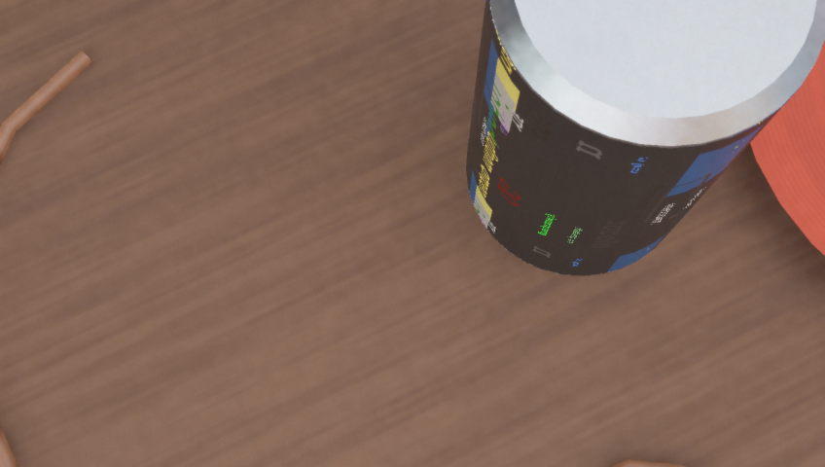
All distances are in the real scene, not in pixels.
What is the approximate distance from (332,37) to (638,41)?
0.499 feet

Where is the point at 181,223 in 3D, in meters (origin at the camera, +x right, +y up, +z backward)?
(-0.070, 0.003, -0.314)

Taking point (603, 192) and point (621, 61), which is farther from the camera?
point (603, 192)

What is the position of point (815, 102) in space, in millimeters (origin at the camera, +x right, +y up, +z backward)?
(121, 39, -311)

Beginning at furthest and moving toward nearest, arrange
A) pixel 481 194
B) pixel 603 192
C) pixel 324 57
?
1. pixel 324 57
2. pixel 481 194
3. pixel 603 192

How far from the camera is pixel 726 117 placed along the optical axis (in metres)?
0.192

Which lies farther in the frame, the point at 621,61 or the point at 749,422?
the point at 749,422

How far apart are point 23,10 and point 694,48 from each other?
0.227m

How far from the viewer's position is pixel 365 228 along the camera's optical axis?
31.3 cm

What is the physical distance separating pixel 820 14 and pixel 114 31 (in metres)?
0.218

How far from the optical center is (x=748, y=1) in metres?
0.197

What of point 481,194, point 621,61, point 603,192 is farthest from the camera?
point 481,194

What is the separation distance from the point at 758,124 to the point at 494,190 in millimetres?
87

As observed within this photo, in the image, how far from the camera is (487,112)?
23.7cm

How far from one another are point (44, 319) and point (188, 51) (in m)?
0.093

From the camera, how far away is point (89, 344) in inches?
12.00

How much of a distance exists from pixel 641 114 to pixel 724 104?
0.015m

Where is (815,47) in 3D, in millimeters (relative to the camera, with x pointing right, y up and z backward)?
(76, 35, -197)

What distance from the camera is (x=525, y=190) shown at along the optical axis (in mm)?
248

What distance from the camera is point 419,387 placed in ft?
0.986

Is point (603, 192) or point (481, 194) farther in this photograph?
point (481, 194)

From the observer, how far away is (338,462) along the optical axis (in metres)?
0.296

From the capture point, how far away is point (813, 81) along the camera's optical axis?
31.4 centimetres
